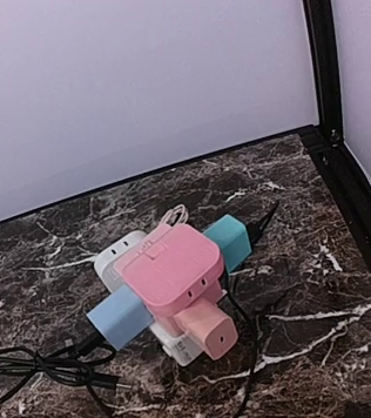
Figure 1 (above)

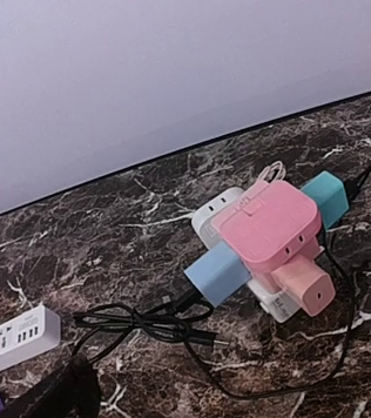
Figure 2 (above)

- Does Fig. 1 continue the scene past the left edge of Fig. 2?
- no
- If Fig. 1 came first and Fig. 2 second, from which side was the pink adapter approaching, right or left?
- left
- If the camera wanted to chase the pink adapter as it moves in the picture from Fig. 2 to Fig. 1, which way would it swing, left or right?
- left
